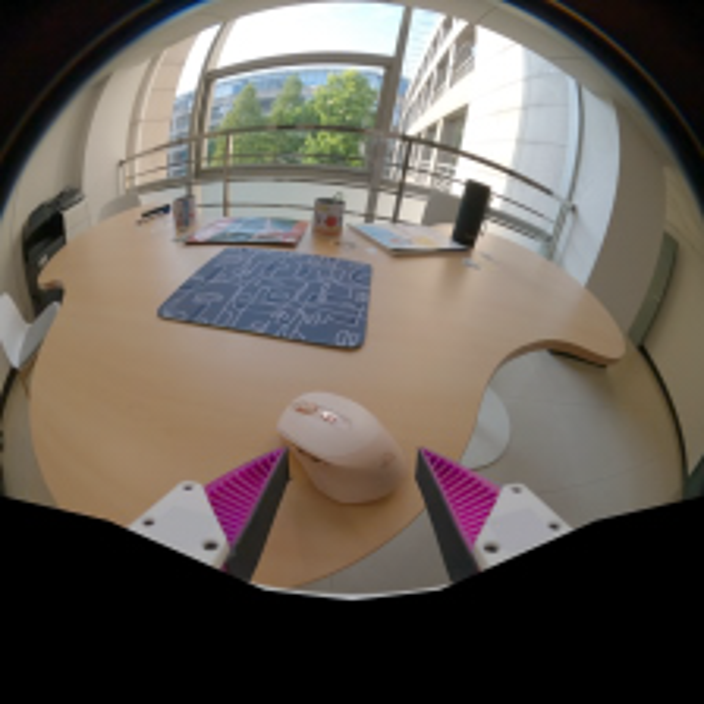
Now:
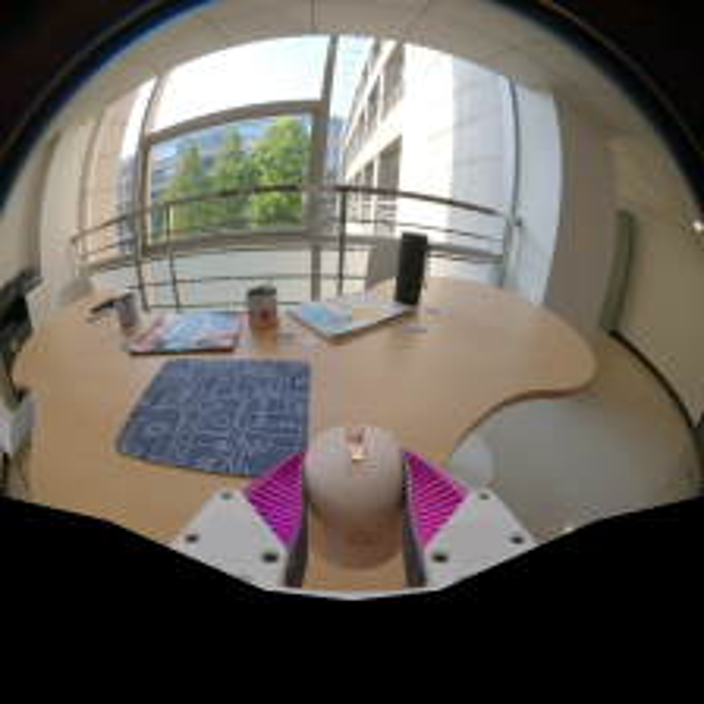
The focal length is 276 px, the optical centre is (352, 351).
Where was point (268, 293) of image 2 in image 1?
[337, 203]
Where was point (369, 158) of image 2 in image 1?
[433, 120]
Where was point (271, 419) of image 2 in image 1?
[333, 299]
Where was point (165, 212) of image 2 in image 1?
[222, 139]
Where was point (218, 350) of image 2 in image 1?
[280, 244]
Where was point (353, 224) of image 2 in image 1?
[413, 175]
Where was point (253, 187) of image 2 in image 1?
[314, 125]
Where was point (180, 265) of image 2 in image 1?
[234, 189]
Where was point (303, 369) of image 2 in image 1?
[366, 268]
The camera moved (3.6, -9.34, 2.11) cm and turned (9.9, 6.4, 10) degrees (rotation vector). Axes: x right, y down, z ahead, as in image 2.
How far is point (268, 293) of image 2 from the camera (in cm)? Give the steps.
In image 1: (337, 203)
Lens distortion: too large to triangulate
Depth by eye ~ 58.9 cm
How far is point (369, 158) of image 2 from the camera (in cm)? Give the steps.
In image 1: (433, 120)
Lens distortion: too large to triangulate
Depth by eye ~ 187.2 cm
